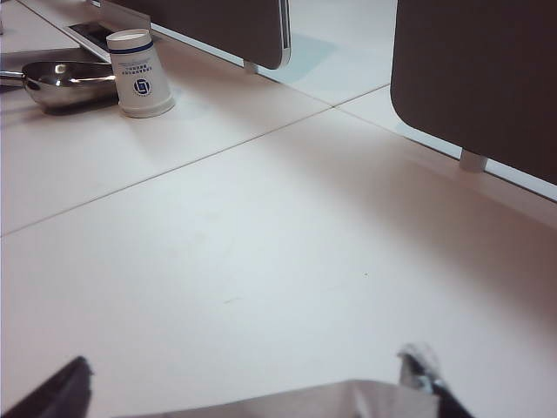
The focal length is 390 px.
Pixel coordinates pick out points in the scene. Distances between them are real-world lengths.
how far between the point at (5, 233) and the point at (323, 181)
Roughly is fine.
29 centimetres

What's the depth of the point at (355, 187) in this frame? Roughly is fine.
37 centimetres

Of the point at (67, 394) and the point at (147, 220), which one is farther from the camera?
The point at (147, 220)

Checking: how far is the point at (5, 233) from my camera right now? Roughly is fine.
35 centimetres

